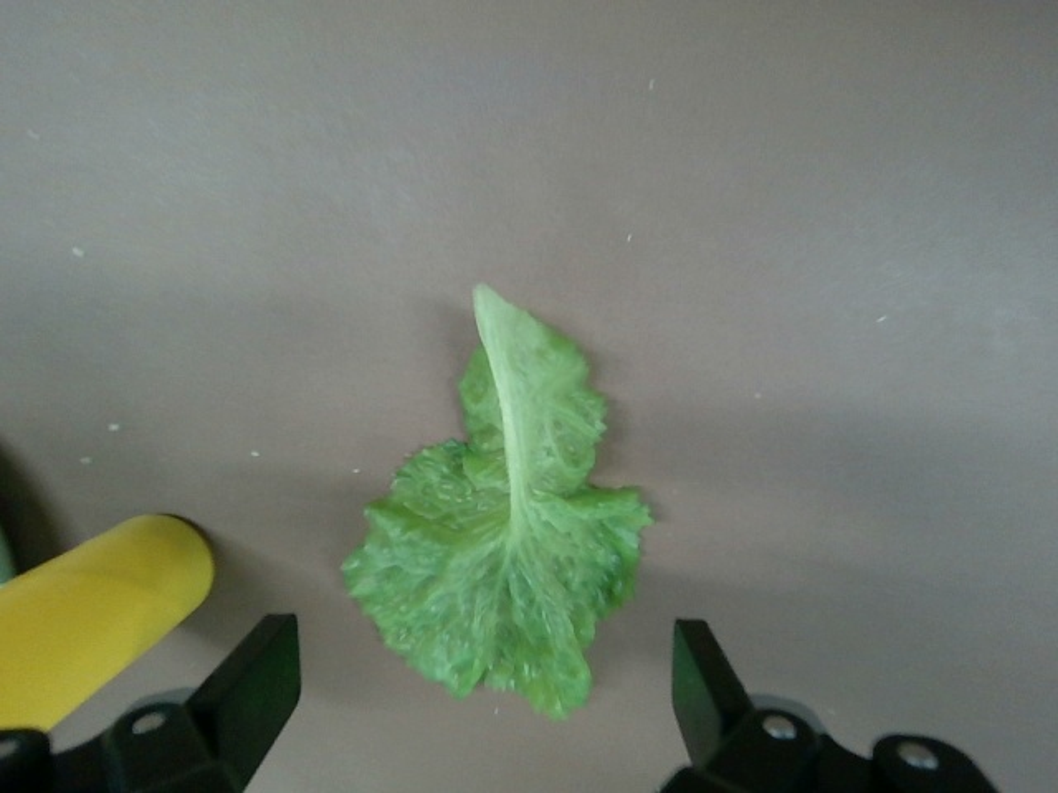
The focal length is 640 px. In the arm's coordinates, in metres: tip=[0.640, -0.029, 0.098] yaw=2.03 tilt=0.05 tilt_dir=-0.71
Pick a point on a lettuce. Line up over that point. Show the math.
Lettuce: pixel (505, 522)
Where the gripper would land: (512, 527)
Offset right in the image ≈ -0.003 m
Offset up in the image ≈ 0.000 m
Image right, in the arm's axes = (cos(yaw), sin(yaw)) = (cos(2.03), sin(2.03)) = (-0.443, 0.896)
Image up, in the arm's axes = (-sin(yaw), cos(yaw)) = (-0.896, -0.443)
Move = offset right · image right + offset up · image up = -0.003 · (-0.443, 0.896) + 0.000 · (-0.896, -0.443) = (0.001, -0.003) m
Target = tip + move = (0.640, -0.029) + (0.001, -0.003) = (0.641, -0.032) m
Distance to move = √(0.001² + (-0.003)²) = 0.003 m
Lined up before the move (within 0.02 m)? 0.003 < 0.02, so yes
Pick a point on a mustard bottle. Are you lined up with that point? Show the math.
Mustard bottle: pixel (91, 618)
Where the gripper would land: (512, 527)
Offset right in the image ≈ -0.137 m
Offset up in the image ≈ -0.017 m
Image right, in the arm's axes = (cos(yaw), sin(yaw)) = (cos(2.03), sin(2.03)) = (-0.443, 0.896)
Image up, in the arm's axes = (-sin(yaw), cos(yaw)) = (-0.896, -0.443)
Move = offset right · image right + offset up · image up = -0.137 · (-0.443, 0.896) + (-0.017) · (-0.896, -0.443) = (0.076, -0.115) m
Target = tip + move = (0.640, -0.029) + (0.076, -0.115) = (0.716, -0.144) m
Distance to move = √(0.076² + (-0.115)²) = 0.138 m
Lined up (within 0.02 m)? 0.138 ≥ 0.02, so no
